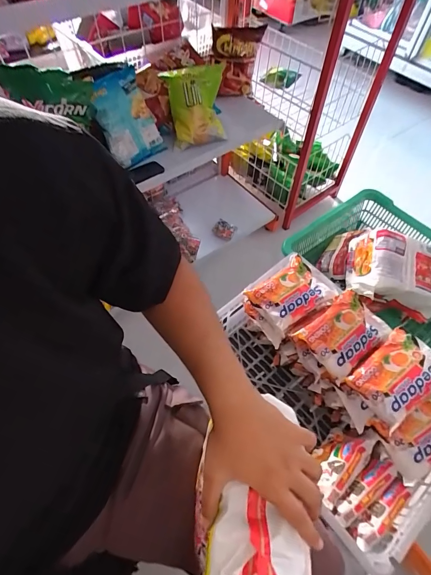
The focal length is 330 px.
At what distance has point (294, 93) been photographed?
1.361 m

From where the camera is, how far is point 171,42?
101.5cm

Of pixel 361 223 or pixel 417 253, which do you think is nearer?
pixel 417 253

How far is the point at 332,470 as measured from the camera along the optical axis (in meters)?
0.532

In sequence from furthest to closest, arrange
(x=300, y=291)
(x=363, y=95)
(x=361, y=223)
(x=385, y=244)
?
(x=363, y=95) → (x=361, y=223) → (x=385, y=244) → (x=300, y=291)

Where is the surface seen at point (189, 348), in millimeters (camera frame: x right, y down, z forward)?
(-29, 70, 378)

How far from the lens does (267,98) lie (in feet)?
4.290

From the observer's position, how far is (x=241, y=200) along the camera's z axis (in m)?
1.500

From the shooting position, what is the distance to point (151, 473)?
422mm

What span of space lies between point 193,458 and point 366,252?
541 millimetres

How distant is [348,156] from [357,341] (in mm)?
1139

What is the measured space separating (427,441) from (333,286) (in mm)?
296

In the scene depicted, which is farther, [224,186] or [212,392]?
[224,186]

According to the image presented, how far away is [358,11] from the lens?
96.1cm

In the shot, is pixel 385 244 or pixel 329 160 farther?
pixel 329 160

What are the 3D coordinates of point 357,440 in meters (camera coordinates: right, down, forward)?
(0.235, 0.255, 0.551)

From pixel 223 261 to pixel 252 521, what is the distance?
4.135 ft

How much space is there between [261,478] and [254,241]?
3.849ft

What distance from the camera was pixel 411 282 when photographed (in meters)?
0.679

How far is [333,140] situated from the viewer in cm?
128.9

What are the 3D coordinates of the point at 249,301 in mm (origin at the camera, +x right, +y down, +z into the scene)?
(66, 27, 644)

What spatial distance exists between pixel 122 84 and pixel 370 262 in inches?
29.61

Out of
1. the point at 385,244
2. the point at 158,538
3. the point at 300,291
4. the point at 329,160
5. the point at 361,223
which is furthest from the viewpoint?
the point at 329,160
